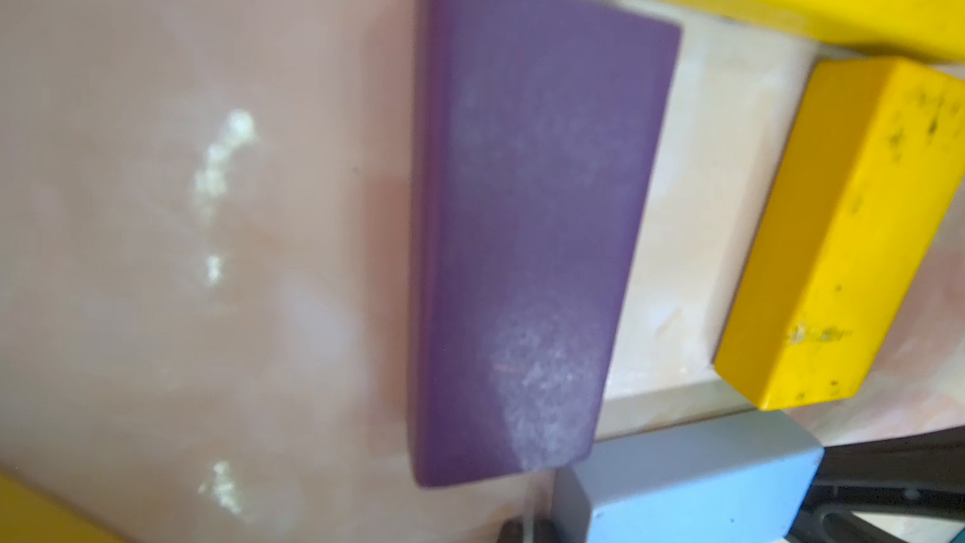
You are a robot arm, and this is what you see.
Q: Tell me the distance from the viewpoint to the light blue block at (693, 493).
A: approx. 8.5 centimeters
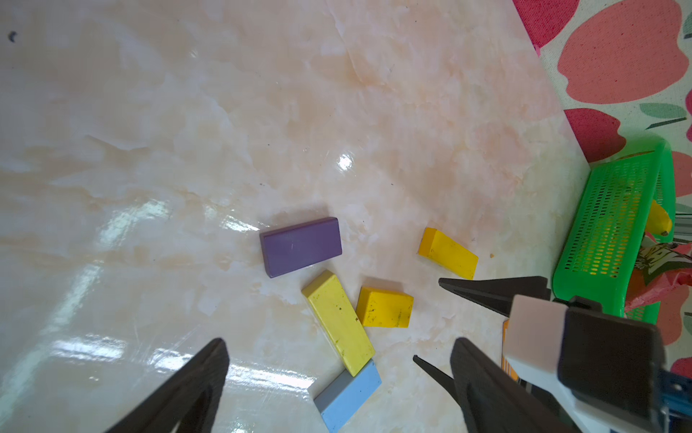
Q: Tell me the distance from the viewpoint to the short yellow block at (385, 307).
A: approx. 23.2 centimeters
